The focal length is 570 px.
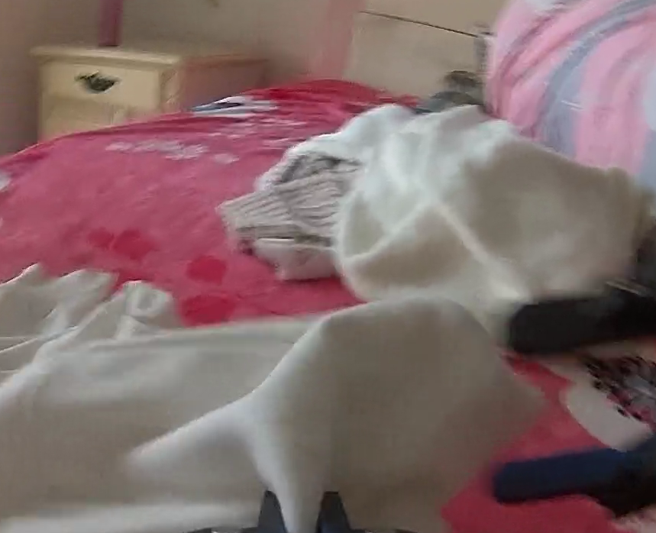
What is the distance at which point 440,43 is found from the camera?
1.288 metres

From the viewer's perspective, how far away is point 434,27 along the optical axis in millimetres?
1289

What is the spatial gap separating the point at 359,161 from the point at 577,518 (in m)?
0.449

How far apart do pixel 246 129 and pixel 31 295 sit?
610mm

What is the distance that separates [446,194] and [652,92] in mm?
349

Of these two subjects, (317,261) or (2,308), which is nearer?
(2,308)

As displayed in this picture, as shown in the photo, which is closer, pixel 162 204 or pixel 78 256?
pixel 78 256

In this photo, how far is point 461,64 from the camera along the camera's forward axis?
1.269m

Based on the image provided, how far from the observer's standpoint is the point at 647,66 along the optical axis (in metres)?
0.621

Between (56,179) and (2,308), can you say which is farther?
(56,179)

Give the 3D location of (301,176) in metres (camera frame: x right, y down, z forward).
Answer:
(-0.030, -0.104, 0.650)

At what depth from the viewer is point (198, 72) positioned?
135.5 centimetres

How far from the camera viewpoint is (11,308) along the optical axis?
1.244 ft

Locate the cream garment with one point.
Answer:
[50, 400]

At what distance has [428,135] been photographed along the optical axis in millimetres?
571

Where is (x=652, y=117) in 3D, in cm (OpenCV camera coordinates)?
(38.9, -19.6, 59.9)

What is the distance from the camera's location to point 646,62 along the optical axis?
0.627m

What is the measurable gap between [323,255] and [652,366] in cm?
33.7
